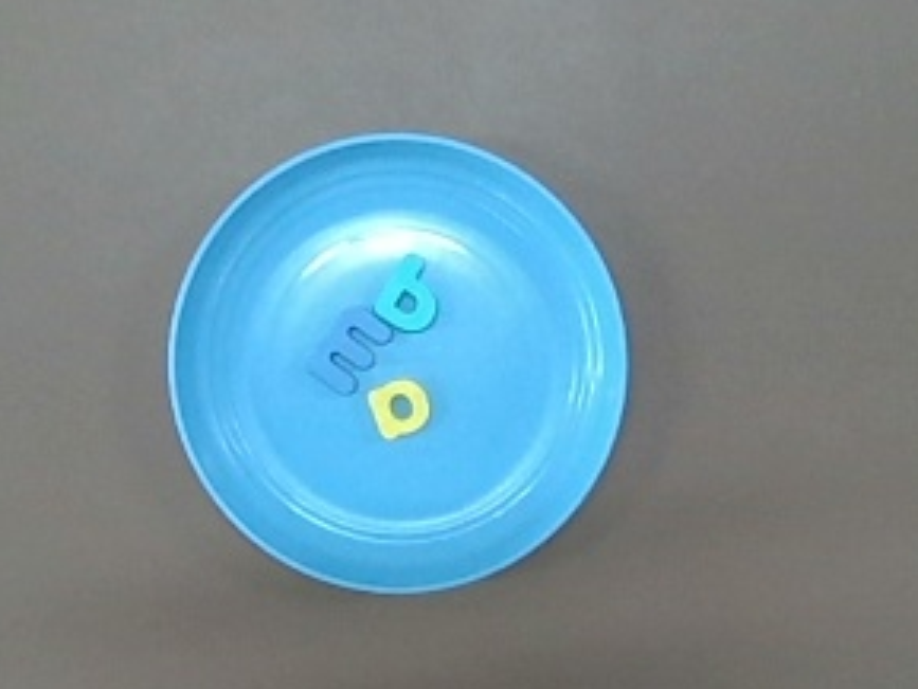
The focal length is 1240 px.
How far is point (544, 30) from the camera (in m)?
0.524
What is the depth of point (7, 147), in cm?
53.6
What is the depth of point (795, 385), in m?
0.554
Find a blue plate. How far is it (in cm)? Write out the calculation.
Location: (500, 430)
Opposite edges: (166, 363), (627, 363)
Apparent size = 627 − 166 = 461 px
True size ≈ 19.8 cm
Depth = focal length × true size ÷ apparent size = 1240 × 19.8 ÷ 461 = 53.3 cm
